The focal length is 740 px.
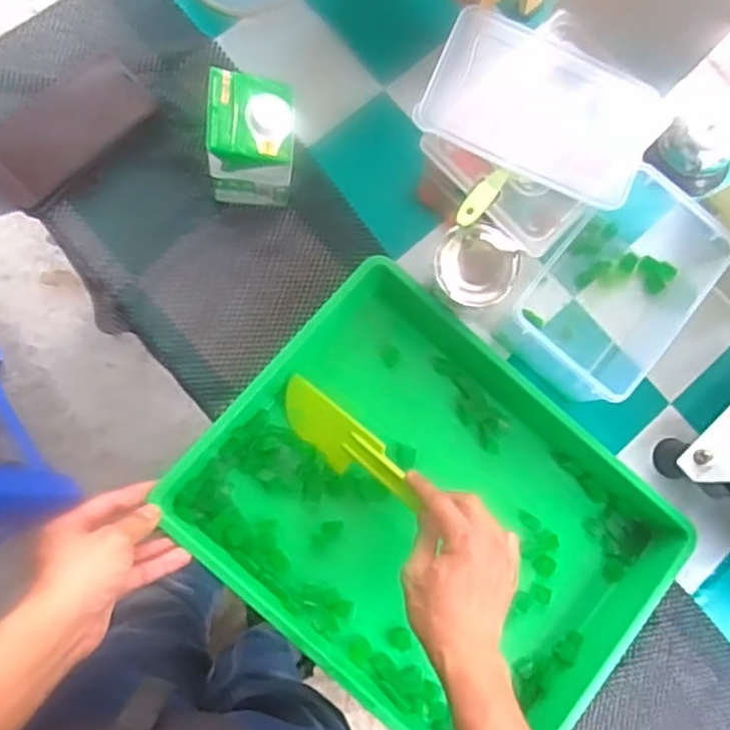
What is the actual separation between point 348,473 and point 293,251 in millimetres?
218

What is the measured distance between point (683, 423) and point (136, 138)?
1.929 feet

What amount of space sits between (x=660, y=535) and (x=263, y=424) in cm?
37.4

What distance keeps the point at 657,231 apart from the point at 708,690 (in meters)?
0.444

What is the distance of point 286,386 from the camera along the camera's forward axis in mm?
663

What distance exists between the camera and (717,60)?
5.255 ft

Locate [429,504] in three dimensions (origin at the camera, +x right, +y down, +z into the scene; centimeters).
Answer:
(5.1, 11.0, 58.3)

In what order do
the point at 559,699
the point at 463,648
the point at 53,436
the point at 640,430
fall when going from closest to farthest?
the point at 463,648 < the point at 559,699 < the point at 640,430 < the point at 53,436

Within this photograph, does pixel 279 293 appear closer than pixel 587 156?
No

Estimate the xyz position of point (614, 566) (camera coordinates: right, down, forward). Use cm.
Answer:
(23.3, 18.9, 69.0)

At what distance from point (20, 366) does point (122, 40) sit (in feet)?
2.512

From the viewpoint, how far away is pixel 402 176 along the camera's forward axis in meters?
0.757

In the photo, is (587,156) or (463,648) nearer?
(463,648)

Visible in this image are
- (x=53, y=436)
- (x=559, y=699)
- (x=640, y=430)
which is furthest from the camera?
(x=53, y=436)

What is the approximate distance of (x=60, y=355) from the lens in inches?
51.95

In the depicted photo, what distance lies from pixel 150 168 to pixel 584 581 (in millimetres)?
557

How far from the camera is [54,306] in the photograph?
52.46 inches

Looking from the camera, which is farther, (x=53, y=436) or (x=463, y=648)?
(x=53, y=436)

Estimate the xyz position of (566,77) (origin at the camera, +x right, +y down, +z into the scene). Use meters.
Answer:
(0.177, -0.251, 0.649)

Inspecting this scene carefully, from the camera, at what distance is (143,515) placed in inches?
22.54

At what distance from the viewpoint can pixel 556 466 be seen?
0.689m

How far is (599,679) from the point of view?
622 millimetres

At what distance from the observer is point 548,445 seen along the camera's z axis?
69.2 centimetres
